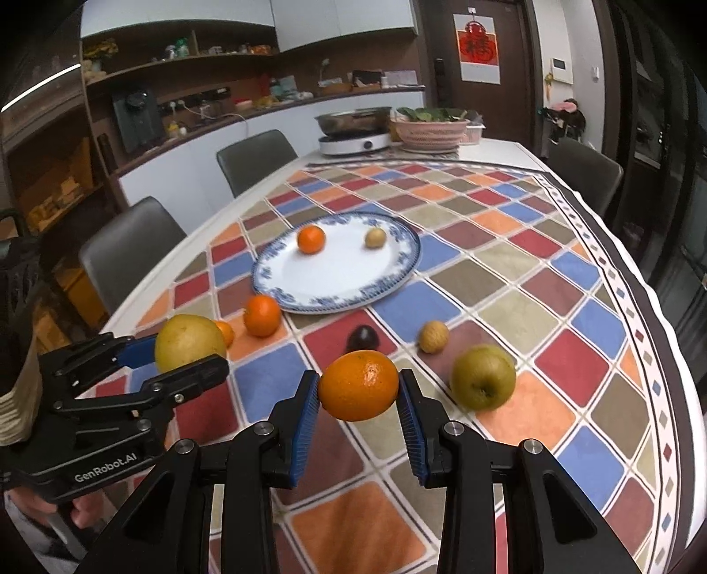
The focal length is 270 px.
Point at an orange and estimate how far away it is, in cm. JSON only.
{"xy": [358, 384], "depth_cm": 10.1}
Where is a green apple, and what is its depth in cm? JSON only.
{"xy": [484, 376], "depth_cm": 15.8}
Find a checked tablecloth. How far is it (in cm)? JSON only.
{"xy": [575, 362], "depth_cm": 18.7}
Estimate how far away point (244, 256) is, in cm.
39.8
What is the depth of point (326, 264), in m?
0.341
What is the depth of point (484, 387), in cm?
15.9
